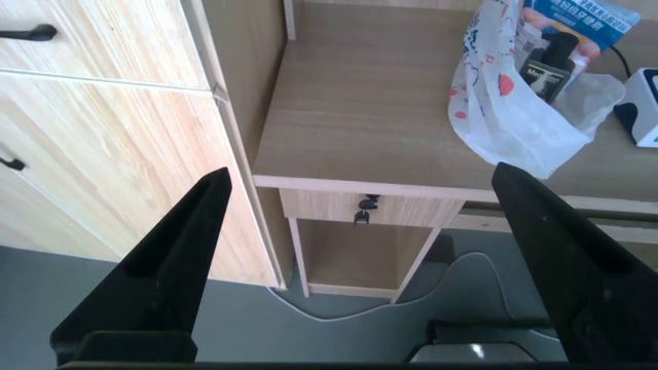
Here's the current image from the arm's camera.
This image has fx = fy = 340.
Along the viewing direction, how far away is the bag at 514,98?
43.4 cm
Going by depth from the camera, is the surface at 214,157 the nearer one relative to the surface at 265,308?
yes
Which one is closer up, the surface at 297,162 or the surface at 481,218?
the surface at 297,162
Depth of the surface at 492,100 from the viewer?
46.6 cm
